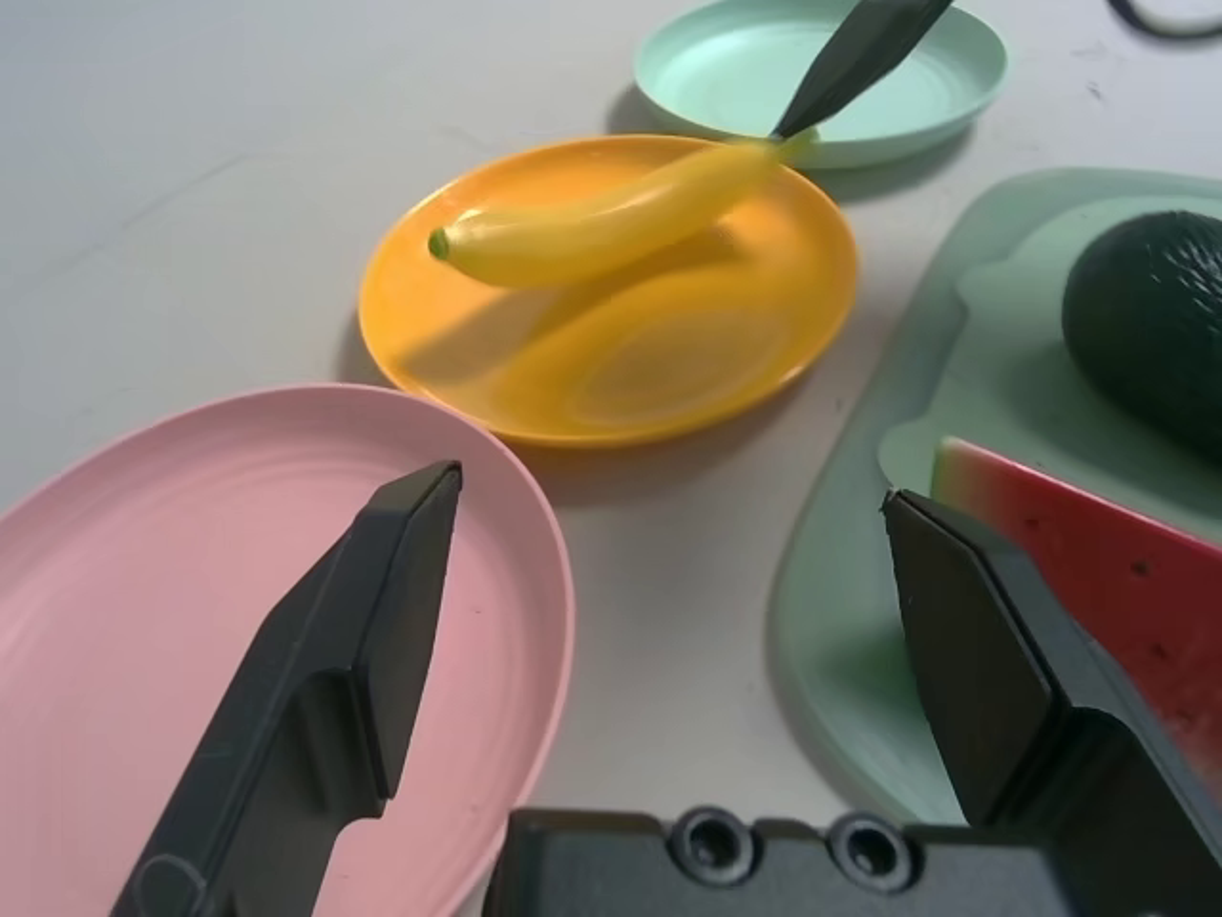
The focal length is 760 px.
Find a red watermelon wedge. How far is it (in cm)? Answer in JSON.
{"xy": [1138, 581], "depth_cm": 15.0}
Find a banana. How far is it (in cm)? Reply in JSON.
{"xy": [566, 243], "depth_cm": 28.4}
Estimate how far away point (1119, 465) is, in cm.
23.3
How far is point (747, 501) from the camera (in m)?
0.246
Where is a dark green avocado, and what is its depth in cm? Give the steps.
Location: (1142, 291)
Endpoints: (1141, 216), (1141, 419)
Size in pixels = 419 − 216 = 203 px
Physical size ≈ 6.2 cm
Depth = focal length × physical size / size in pixels = 760 × 6.2 / 203 = 23.2 cm
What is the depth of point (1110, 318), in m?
0.227
